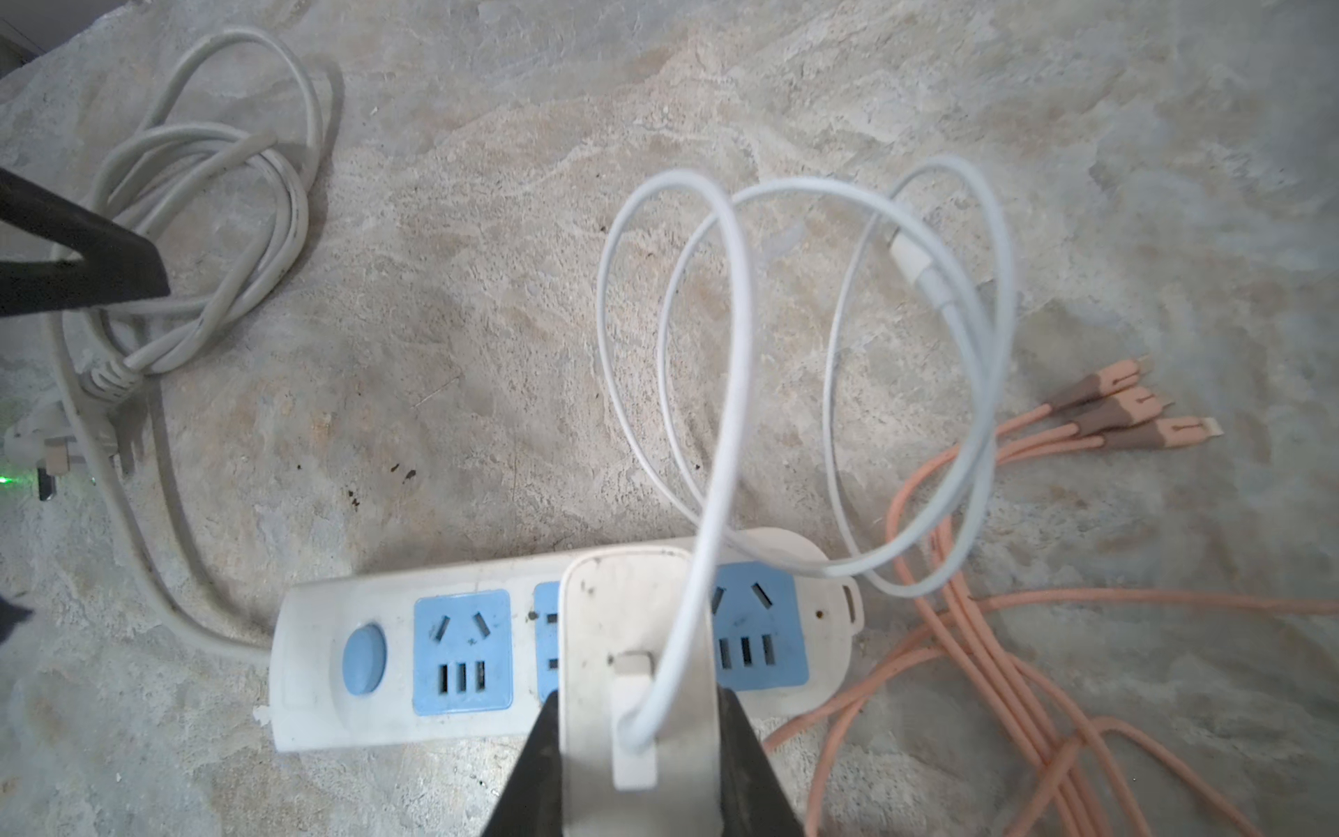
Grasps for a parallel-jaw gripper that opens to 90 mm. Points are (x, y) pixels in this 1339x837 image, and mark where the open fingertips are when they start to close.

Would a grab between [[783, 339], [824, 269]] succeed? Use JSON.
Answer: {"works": false, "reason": "misses"}

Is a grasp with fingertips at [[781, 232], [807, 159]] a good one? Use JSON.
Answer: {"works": true}

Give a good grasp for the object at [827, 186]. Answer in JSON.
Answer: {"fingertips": [[814, 239], [848, 177]]}

